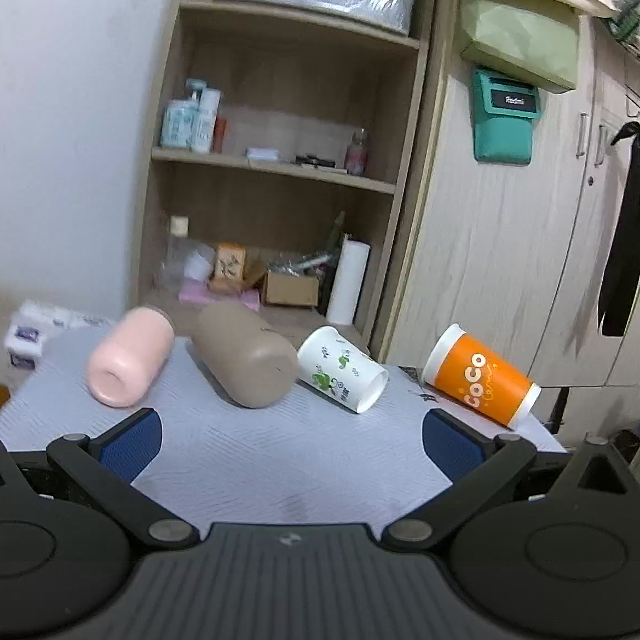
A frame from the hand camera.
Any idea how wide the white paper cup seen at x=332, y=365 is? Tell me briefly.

Approximately 60 mm.

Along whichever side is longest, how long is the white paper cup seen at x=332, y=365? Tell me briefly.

About 102 mm.

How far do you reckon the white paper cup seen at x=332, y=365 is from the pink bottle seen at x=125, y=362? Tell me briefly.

Somewhere around 202 mm.

